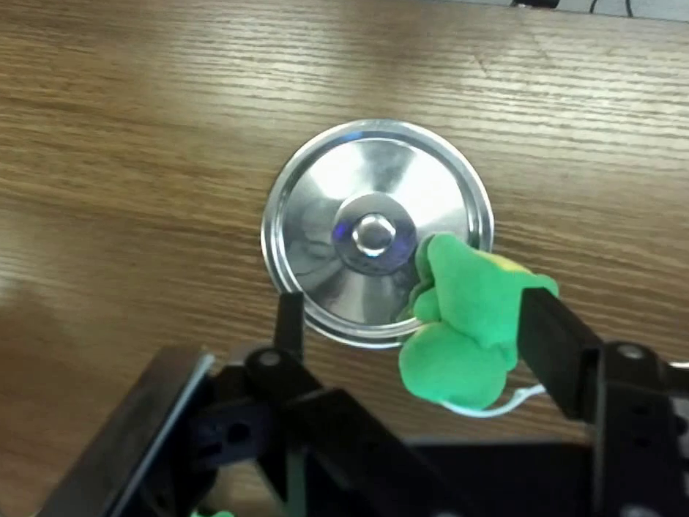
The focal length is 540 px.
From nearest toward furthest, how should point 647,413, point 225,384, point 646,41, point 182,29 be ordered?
1. point 647,413
2. point 225,384
3. point 646,41
4. point 182,29

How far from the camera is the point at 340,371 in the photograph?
241mm

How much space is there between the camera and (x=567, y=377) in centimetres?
12.6

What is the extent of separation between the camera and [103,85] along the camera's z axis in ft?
0.812

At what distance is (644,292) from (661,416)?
6.12 inches

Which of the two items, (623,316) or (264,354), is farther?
(623,316)

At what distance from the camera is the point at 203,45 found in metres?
0.242

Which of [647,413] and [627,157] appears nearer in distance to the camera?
[647,413]

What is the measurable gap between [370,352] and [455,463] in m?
0.150

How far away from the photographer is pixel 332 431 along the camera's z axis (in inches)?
3.42

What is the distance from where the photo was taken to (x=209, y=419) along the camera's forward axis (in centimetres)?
10.2

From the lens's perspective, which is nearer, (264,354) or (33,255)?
(264,354)

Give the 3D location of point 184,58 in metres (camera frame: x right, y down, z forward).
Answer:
(-0.073, -0.091, 0.243)

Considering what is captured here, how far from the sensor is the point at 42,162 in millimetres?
252

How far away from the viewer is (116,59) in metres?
0.246

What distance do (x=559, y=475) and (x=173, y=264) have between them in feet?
0.657

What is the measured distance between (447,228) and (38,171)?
193 millimetres

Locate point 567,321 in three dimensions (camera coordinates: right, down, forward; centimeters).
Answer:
(5.4, 1.5, 13.3)

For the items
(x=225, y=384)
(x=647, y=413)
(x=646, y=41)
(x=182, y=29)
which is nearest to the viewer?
(x=647, y=413)

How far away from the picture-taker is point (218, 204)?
0.800 ft

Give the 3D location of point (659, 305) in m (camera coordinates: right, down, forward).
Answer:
(0.130, 0.019, 0.226)

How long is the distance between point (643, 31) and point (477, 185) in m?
0.090

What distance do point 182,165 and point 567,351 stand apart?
18.5 cm
